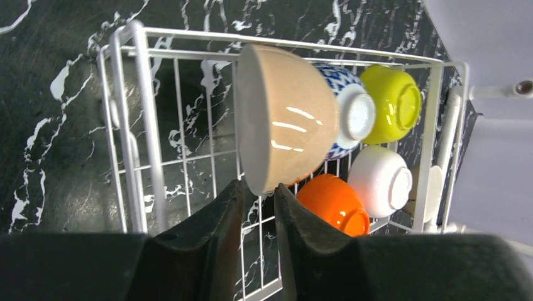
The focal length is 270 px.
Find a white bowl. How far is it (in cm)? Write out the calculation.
Location: (380, 178)
Opposite edges: (362, 150), (400, 208)
Size in the image = √((400 - 362)² + (208 - 150)²) = 69 px
True size ≈ 9.5 cm
Depth = focal length · true size / size in the image = 270 · 9.5 / 69 = 37.2 cm
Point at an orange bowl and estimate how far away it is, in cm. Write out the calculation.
Location: (326, 195)
Opposite edges: (308, 182), (369, 225)
Size in the image = √((369 - 308)² + (225 - 182)²) = 75 px
True size ≈ 9.1 cm
Depth = focal length · true size / size in the image = 270 · 9.1 / 75 = 32.8 cm
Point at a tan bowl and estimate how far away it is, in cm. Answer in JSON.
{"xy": [287, 106], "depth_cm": 17.0}
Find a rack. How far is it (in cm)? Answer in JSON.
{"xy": [134, 32], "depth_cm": 11.1}
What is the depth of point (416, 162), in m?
0.615
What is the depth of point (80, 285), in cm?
3.0
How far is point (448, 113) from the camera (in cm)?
65.9
